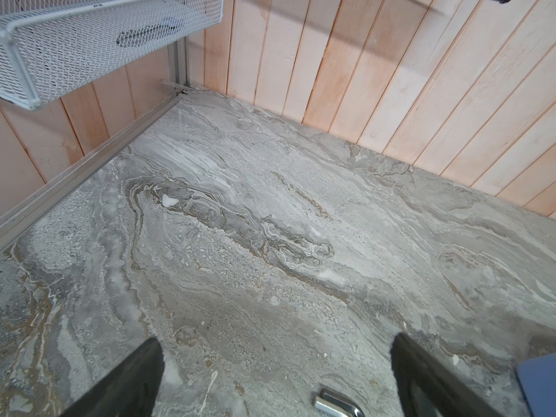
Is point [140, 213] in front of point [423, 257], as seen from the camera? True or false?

True

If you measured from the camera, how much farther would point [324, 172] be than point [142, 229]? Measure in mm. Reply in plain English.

The difference in camera distance, point [324, 172] minus point [142, 229], is 156 mm.

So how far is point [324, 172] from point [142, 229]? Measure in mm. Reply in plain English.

Point [324, 172] and point [142, 229] sit about 301 mm from each other.

